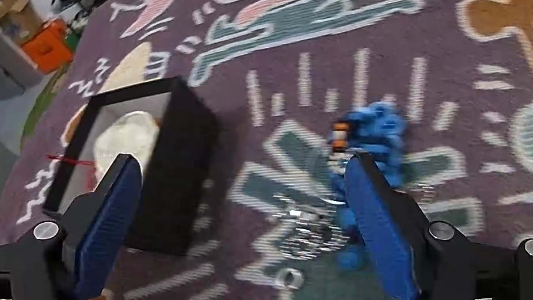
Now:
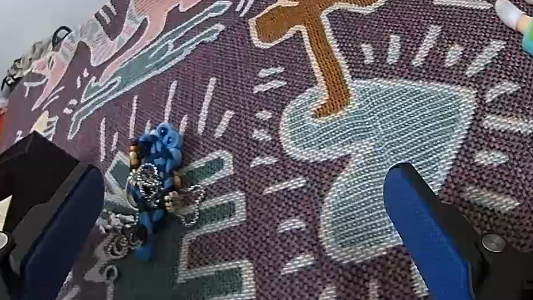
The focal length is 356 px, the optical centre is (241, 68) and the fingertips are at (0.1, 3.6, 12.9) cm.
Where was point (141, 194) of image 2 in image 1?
[346, 184]
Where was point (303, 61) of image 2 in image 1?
[524, 68]
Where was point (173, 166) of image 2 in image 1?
[396, 157]
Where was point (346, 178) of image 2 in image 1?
out of view
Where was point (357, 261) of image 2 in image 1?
out of view
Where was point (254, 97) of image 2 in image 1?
[477, 94]
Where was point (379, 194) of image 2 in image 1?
out of view
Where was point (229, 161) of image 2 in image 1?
[457, 161]
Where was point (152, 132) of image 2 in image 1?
[362, 110]
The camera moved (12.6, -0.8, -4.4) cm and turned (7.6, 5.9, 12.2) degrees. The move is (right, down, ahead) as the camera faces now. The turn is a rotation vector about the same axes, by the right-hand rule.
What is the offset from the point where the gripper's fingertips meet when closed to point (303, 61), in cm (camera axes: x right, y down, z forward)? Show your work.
Match in image 1: (524, 68)
Lens distortion: too large to triangulate
Depth ≈ 24.4 cm
Right of the camera = (x - centre x) × depth / focal length = (303 - 241) × 24.4 / 356 = 4.2 cm
Down from the camera = (y - centre y) × depth / focal length = (61 - 68) × 24.4 / 356 = -0.5 cm
From the fingertips = (right, down, depth) - fingertips = (4.2, -0.5, 24.4) - (0.1, 3.6, 12.9) = (4.1, -4.1, 11.5) cm
If I closed now, would that point be between the fingertips? no
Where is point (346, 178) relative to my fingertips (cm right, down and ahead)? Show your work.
Match in image 1: out of view, so can't triangulate
Depth ≈ 17.0 cm
Right of the camera ≈ 5.4 cm
Down from the camera ≈ 5.6 cm
From the fingertips = (right, down, depth) - fingertips = (5.4, 5.6, 17.0) - (0.1, 3.6, 12.9) = (5.3, 2.0, 4.1) cm
If I closed now, would that point be between the fingertips? no
